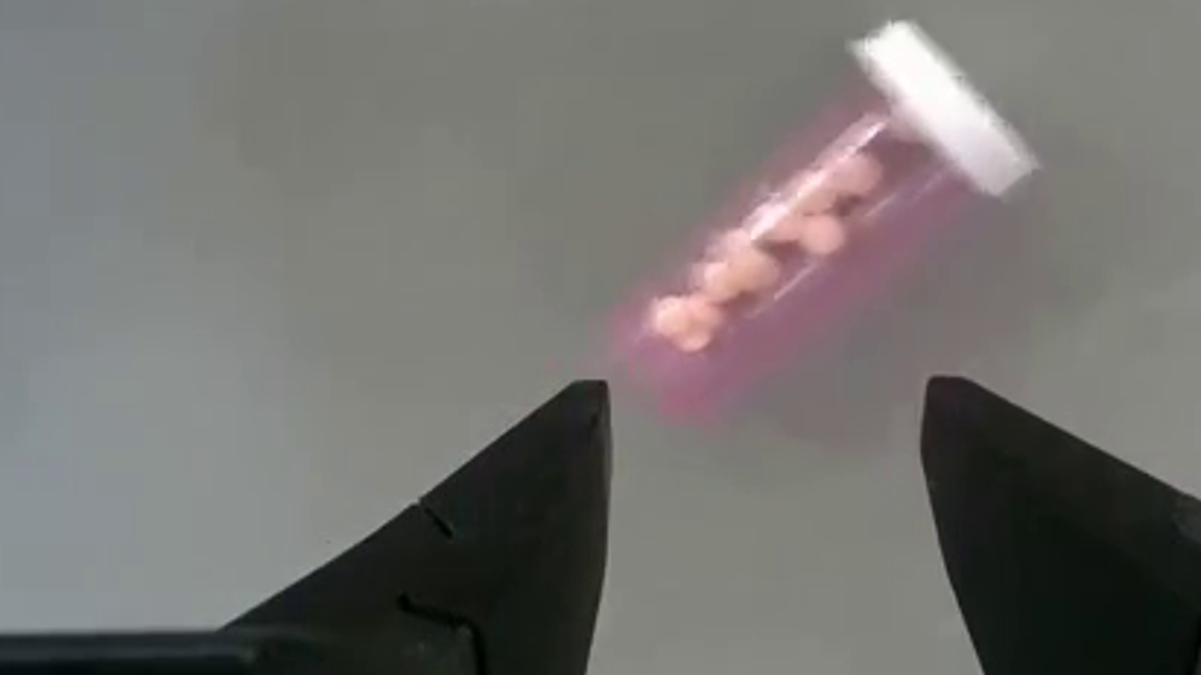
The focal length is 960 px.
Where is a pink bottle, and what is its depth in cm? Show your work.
Location: (910, 153)
Opposite edges: (615, 364), (972, 85)
Size in pixels = √((972 - 615)² + (364 - 85)²) = 453 px
Real size ≈ 7.6 cm
Distance from the camera = focal length × real size / size in pixels = 960 × 7.6 / 453 = 16.1 cm
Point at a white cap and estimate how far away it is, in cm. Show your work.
Location: (927, 89)
Opposite edges: (876, 32), (1013, 185)
Size in pixels = √((1013 - 876)² + (185 - 32)²) = 205 px
Real size ≈ 3.2 cm
Distance from the camera = focal length × real size / size in pixels = 960 × 3.2 / 205 = 15.0 cm
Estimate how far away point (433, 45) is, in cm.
15.9
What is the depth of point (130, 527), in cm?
20.5
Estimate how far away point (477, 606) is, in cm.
6.1
